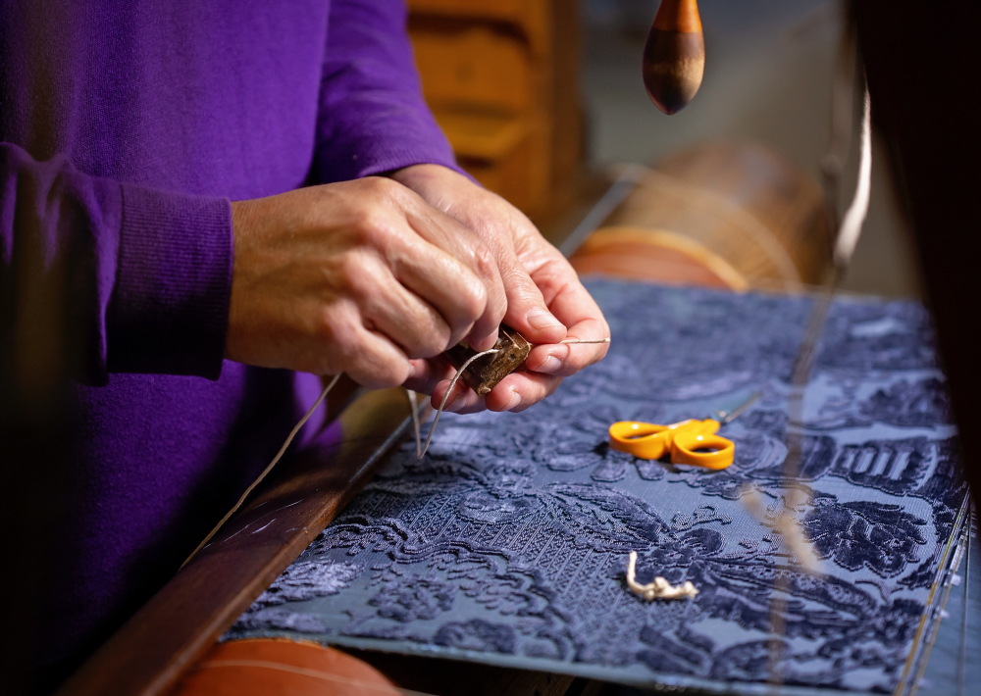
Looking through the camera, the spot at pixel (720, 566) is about 538 mm away.
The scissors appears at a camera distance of 632 mm.
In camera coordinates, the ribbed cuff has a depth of 509 mm.
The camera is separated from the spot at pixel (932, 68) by 446 mm.
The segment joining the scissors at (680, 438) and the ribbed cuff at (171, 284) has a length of 268 mm.
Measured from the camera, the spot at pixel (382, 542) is 569 mm away.
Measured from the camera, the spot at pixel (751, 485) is 602 mm away.
